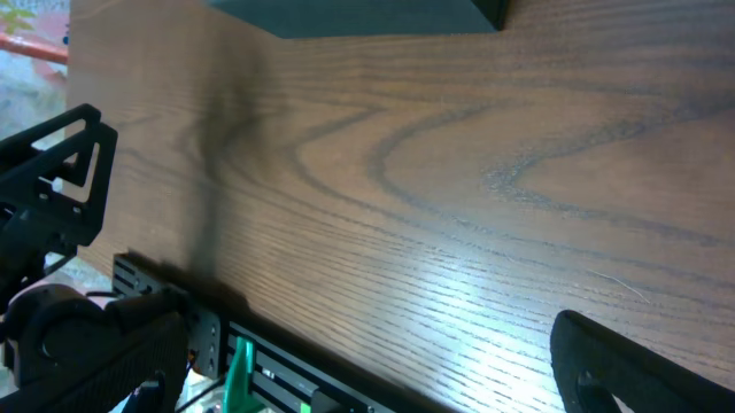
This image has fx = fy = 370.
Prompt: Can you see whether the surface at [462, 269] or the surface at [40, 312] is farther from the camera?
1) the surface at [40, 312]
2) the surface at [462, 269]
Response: 1)

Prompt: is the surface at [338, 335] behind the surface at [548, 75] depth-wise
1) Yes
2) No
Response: 1)

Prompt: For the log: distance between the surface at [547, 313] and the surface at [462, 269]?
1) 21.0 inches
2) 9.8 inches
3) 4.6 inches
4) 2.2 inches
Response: 4)

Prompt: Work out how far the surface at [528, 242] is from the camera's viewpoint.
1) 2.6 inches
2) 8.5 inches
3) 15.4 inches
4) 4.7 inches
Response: 2)

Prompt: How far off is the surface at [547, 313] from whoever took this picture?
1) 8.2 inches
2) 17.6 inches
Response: 1)

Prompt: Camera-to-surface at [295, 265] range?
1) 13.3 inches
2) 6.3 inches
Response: 1)

